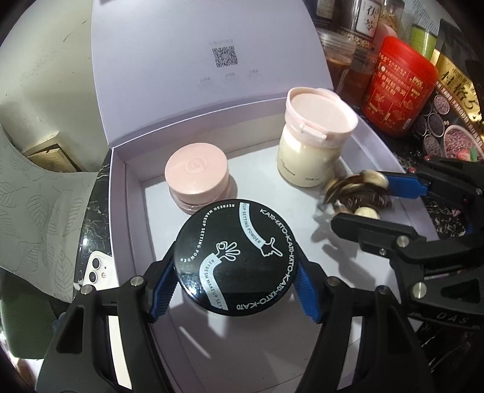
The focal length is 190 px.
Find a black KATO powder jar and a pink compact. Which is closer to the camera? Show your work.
Black KATO powder jar: pixel (236, 251), depth: about 9.3 cm
Pink compact: pixel (197, 178), depth: about 13.4 cm
Comparison: 9.3 < 13.4
Closer to the camera: black KATO powder jar
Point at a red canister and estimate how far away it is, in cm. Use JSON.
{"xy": [384, 108], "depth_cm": 18.8}
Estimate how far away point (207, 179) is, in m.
0.134
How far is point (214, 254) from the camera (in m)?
0.091
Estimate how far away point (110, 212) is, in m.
0.098
